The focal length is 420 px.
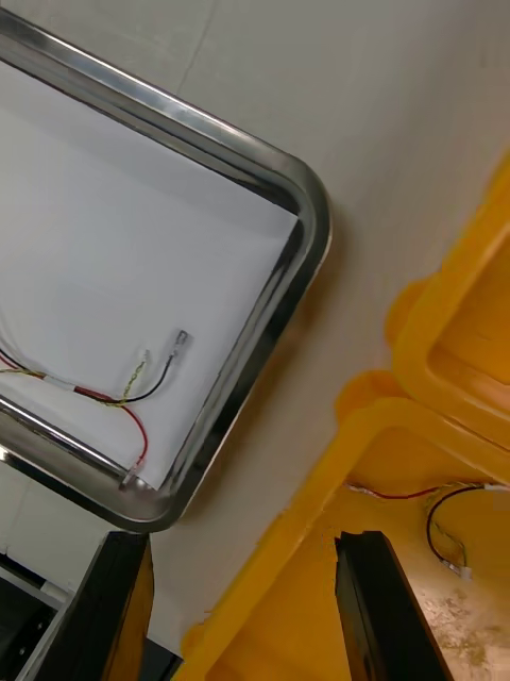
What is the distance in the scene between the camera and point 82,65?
215mm

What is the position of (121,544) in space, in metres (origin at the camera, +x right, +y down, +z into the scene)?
(-0.029, 0.048, 0.097)

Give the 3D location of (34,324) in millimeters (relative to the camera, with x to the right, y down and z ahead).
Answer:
(-146, -11, 289)

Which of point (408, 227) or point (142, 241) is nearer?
point (408, 227)

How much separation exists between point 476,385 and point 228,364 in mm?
140

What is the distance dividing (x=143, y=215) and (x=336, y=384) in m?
0.160

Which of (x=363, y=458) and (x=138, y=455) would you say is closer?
(x=363, y=458)

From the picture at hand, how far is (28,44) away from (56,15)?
4.0 centimetres

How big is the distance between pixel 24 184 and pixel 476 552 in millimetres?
379

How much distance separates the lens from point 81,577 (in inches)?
13.72

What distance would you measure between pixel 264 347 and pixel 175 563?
20.4 cm

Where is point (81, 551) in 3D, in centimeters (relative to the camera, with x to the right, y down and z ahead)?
(-13.5, 17.4, 34.1)

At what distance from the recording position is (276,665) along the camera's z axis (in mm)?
329

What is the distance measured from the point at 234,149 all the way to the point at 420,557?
0.925ft

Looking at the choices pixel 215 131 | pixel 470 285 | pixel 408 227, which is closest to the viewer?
pixel 470 285

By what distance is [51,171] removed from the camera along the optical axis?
0.260 meters

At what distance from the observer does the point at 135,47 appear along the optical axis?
0.237 meters

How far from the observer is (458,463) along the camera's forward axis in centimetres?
26.2

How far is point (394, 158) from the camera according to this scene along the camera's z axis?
229 millimetres

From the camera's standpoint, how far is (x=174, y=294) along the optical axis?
266mm

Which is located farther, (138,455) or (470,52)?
(138,455)

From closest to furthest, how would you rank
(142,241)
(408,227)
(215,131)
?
(215,131), (408,227), (142,241)

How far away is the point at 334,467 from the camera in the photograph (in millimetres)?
206
